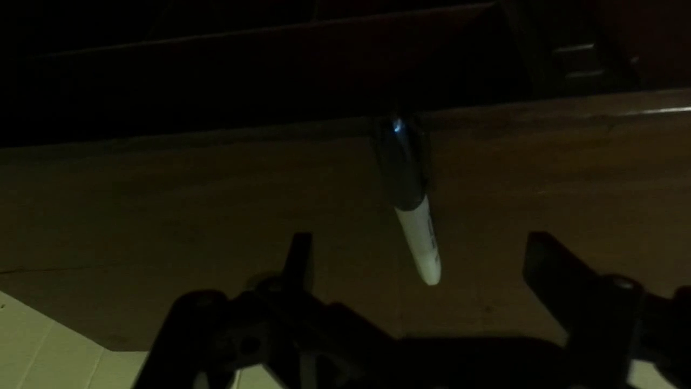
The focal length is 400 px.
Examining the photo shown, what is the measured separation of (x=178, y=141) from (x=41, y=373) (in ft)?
1.512

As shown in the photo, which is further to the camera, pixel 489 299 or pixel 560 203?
pixel 489 299

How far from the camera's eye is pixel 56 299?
0.315m

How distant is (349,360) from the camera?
8.1cm

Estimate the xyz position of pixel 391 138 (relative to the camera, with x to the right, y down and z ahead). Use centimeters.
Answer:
(1.5, -2.1, 13.9)

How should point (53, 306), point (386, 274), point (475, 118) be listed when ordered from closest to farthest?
point (475, 118) → point (386, 274) → point (53, 306)

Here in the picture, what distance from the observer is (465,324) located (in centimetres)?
31.4

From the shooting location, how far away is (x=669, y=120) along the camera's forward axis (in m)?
0.153

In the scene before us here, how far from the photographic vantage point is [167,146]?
178mm

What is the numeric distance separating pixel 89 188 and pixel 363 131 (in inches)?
5.76

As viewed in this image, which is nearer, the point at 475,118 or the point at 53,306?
the point at 475,118

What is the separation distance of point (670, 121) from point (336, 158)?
0.433 feet

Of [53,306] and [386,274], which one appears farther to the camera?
[53,306]

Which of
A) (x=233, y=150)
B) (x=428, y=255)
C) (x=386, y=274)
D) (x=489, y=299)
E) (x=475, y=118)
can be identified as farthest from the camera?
(x=489, y=299)

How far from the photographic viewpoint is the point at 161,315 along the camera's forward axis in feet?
1.095

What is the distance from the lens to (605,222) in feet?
0.672

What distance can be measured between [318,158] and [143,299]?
219 mm

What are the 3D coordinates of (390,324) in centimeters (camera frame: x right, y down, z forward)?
(3.4, 10.3, 32.0)

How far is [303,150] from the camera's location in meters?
0.174

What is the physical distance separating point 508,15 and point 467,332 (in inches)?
9.36

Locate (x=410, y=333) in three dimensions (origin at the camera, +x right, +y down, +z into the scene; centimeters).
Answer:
(5.1, 11.4, 33.0)

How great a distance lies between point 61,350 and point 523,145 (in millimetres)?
556

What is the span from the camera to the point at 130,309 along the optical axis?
32.6cm
